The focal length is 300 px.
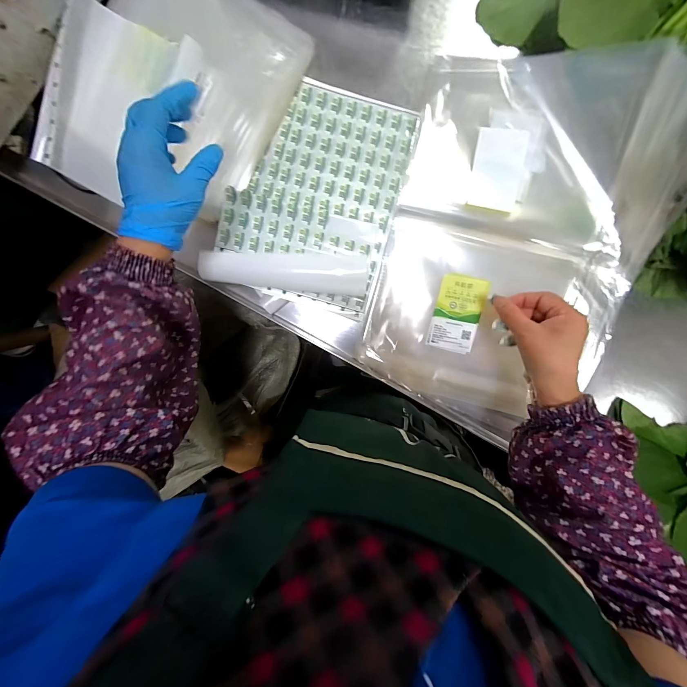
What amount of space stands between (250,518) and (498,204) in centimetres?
43.5

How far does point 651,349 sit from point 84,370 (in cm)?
69.8

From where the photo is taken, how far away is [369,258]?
0.413m

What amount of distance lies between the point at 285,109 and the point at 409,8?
206 millimetres

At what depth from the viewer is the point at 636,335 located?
43.2cm

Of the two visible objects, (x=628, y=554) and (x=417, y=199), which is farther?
(x=417, y=199)

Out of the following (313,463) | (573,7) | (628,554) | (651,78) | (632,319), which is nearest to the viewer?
(313,463)

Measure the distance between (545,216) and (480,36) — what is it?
0.817 ft

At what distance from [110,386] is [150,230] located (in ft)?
0.479

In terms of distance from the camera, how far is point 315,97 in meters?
0.413

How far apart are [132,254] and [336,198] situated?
0.844 feet

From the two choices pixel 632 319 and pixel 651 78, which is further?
pixel 632 319

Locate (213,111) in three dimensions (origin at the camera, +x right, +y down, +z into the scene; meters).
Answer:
(-0.169, -0.302, 0.395)

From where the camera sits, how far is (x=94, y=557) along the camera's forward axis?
171mm

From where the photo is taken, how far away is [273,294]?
1.380 ft

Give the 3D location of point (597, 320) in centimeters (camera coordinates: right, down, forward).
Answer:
(35.0, -3.2, 41.9)

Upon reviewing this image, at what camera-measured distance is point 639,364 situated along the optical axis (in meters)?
0.439

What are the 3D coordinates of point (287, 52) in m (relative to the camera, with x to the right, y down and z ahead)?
(-0.075, -0.388, 0.404)

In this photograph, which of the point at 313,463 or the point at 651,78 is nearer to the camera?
the point at 313,463

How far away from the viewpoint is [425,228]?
0.411 metres

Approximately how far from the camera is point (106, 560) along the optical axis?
0.555 feet

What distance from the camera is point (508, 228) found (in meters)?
0.401

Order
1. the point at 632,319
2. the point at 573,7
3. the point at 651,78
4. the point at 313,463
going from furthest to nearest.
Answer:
the point at 632,319, the point at 573,7, the point at 651,78, the point at 313,463
